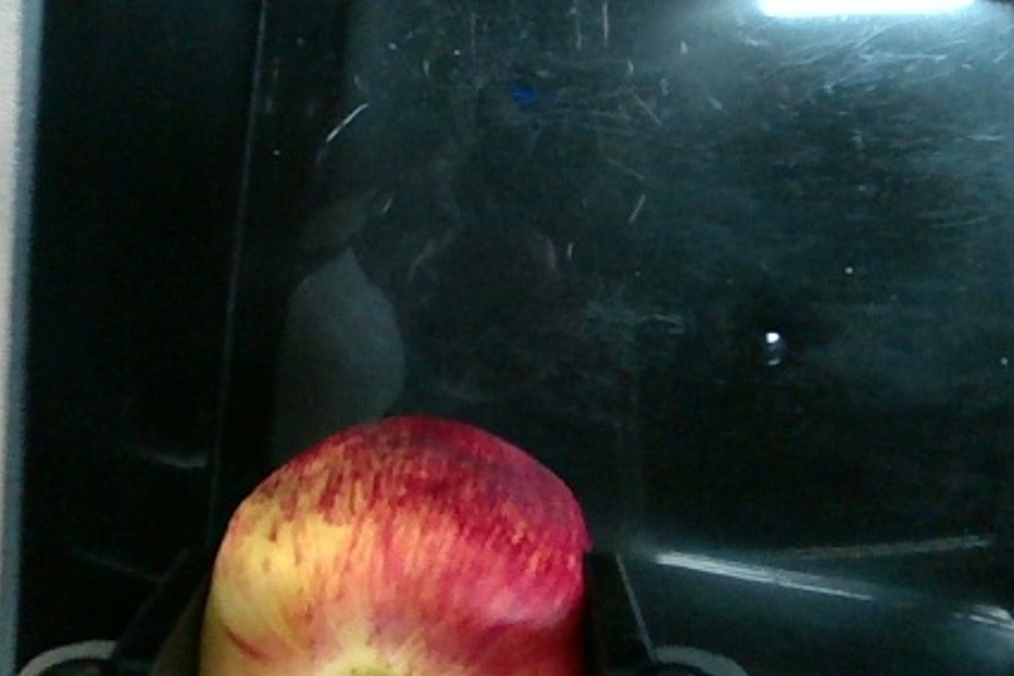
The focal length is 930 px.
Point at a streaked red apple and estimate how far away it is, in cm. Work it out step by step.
Location: (393, 624)
Opposite edges: (206, 624), (579, 632)
Span in the image = √((579 − 206)² + (632 − 624)²) = 373 px
Real span ≈ 5.5 cm
Depth = focal length × real span / span in the image = 930 × 5.5 / 373 = 13.7 cm
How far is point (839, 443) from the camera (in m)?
0.256
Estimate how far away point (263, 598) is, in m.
0.133
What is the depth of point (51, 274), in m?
0.167
